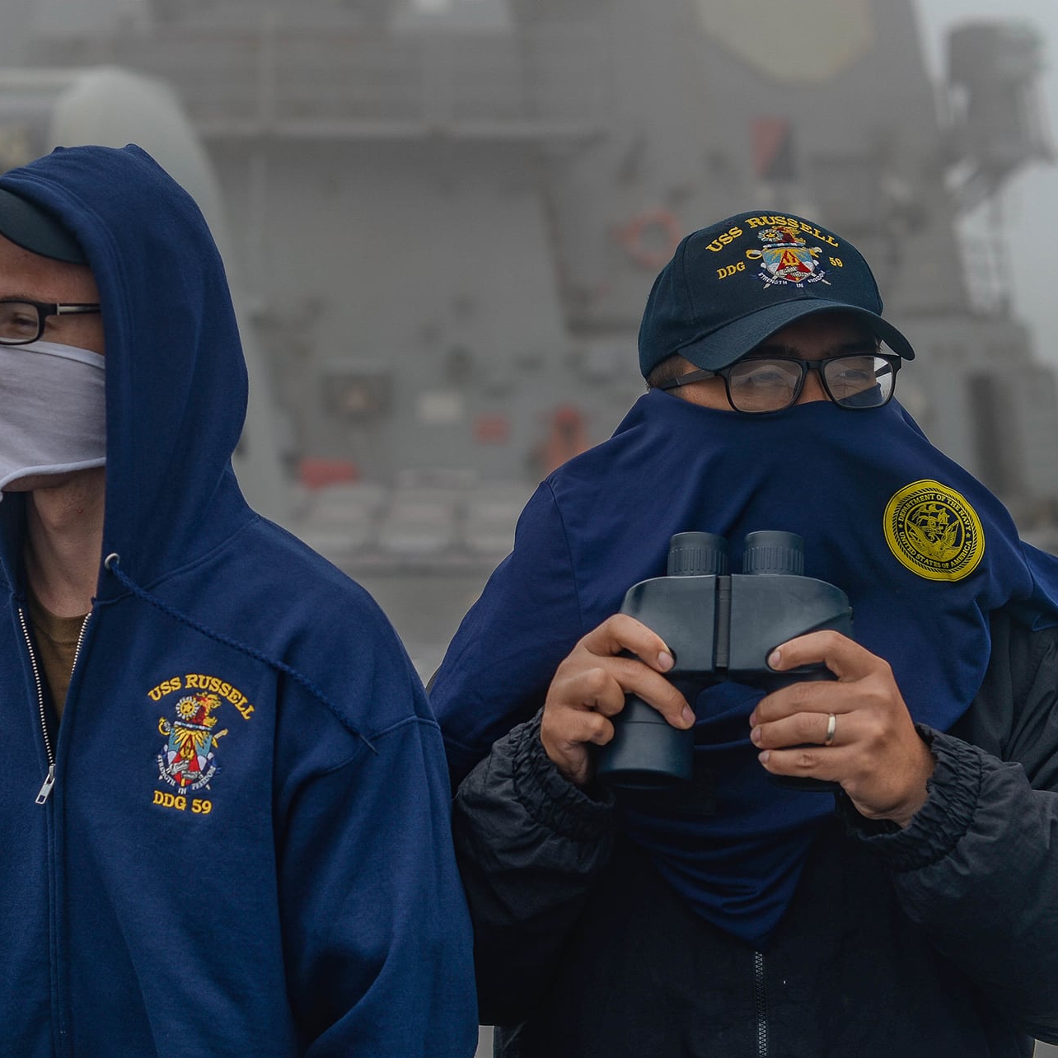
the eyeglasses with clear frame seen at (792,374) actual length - 14.4cm
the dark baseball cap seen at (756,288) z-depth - 107.9cm
